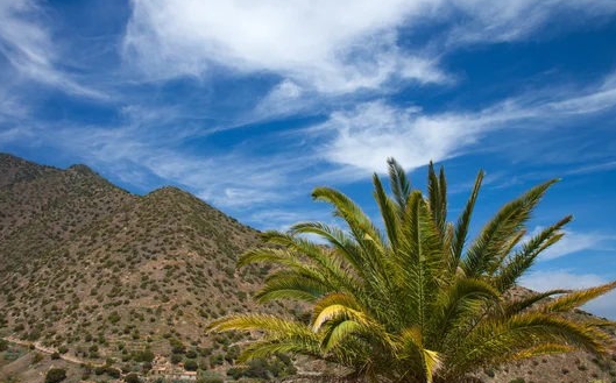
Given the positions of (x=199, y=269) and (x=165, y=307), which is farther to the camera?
(x=199, y=269)

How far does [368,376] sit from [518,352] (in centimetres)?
378

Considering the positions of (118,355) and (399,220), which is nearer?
(399,220)

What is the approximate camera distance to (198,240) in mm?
56280

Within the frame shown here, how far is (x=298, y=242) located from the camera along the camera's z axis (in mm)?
10839

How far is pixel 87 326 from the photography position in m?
38.5

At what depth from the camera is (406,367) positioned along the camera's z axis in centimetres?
990

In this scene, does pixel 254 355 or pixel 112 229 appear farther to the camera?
pixel 112 229

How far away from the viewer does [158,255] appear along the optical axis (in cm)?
5022

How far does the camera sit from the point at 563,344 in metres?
9.26

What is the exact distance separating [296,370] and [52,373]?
17764 millimetres

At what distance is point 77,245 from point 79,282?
11741 millimetres

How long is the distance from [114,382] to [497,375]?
30996 mm

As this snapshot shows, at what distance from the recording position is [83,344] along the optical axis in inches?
1399

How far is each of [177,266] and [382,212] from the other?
41.9 m

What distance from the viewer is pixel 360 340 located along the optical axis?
10424 millimetres

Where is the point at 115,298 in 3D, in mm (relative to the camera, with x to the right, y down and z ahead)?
(-18305, 10232, 42483)

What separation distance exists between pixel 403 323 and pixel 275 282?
3.11 meters

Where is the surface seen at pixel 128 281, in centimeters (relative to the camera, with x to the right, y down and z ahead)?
(-1829, 917, 4547)

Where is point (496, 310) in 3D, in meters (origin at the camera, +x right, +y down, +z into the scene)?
(4.18, 2.64, 9.98)

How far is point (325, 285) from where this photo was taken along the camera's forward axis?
35.1 ft

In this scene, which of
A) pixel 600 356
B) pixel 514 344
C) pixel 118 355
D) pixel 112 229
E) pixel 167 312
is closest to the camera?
pixel 600 356

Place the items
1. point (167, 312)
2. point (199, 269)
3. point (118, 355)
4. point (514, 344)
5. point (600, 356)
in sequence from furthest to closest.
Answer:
point (199, 269), point (167, 312), point (118, 355), point (514, 344), point (600, 356)
